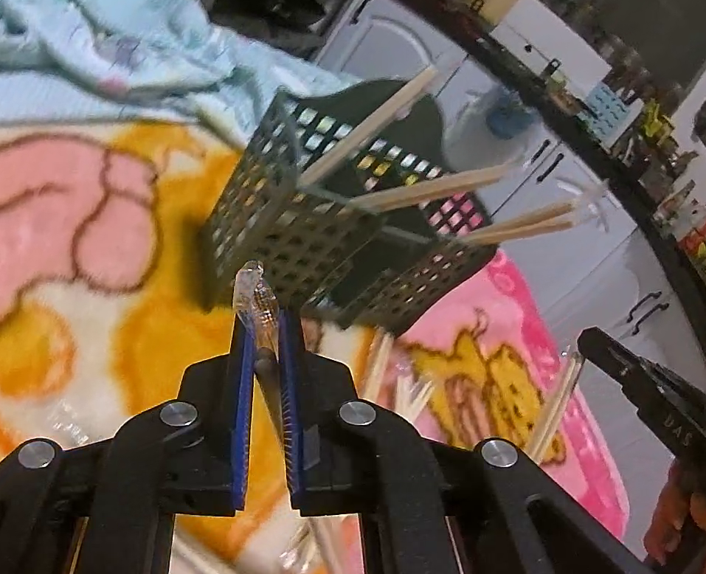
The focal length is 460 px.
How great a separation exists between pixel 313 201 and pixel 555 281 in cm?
151.9

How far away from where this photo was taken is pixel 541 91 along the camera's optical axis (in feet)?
4.75

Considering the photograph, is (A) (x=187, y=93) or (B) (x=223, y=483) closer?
(B) (x=223, y=483)

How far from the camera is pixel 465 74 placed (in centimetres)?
131.5

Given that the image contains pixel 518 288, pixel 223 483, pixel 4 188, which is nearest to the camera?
pixel 223 483

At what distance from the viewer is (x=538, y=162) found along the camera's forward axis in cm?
136.8

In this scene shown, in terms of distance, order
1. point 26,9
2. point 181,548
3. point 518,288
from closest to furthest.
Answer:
point 181,548 < point 26,9 < point 518,288

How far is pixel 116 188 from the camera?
10.76 inches

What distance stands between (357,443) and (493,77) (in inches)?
57.43

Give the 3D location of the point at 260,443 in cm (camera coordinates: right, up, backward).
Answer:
(-4.8, -8.8, -23.9)

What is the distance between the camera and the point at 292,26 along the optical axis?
1211 mm

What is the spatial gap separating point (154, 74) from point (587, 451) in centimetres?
61.1

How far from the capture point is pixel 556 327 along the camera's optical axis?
1.50 meters

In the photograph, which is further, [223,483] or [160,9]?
[160,9]

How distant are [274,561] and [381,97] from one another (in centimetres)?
27.2

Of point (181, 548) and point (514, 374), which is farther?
point (514, 374)

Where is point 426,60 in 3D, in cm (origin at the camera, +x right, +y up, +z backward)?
(26.6, 71.5, -133.6)

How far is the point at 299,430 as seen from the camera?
0.08 metres

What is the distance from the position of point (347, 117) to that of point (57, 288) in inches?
7.89

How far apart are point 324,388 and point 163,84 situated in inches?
13.49

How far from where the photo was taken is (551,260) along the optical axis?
4.945ft

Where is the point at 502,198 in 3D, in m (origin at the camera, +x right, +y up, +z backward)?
(0.513, 0.279, -1.470)

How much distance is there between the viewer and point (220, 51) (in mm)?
403
